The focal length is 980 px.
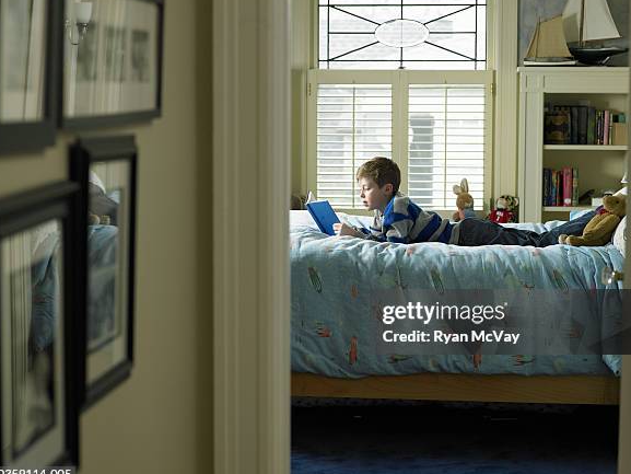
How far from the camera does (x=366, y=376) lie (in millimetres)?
3630

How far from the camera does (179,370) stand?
64.8 inches

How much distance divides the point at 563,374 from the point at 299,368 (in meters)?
0.97

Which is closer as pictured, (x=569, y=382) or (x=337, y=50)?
(x=569, y=382)

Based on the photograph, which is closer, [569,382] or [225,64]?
[225,64]

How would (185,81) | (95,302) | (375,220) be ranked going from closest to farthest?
(95,302)
(185,81)
(375,220)

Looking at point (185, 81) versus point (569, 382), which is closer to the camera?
point (185, 81)

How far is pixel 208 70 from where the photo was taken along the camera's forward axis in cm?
173

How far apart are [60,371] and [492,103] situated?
19.4 ft

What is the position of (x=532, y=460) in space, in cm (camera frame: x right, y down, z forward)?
(77, 79, 351)

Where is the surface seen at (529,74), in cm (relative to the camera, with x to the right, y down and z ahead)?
(140, -106, 644)

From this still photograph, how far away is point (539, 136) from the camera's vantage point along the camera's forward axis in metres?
6.50

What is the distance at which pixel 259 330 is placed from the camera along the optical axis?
182 centimetres

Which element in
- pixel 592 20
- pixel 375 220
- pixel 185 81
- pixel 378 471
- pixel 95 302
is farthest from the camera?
pixel 592 20

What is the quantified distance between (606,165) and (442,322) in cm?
359

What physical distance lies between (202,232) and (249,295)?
146 millimetres

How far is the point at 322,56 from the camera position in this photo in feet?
22.5

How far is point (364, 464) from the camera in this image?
3469 millimetres

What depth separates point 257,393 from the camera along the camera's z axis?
1831 millimetres

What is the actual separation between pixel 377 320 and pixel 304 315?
269 millimetres

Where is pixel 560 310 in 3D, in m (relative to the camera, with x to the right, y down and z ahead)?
(0.89, 0.27, 3.57)

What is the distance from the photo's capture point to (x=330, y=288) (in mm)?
3617

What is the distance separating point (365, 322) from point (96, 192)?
248cm
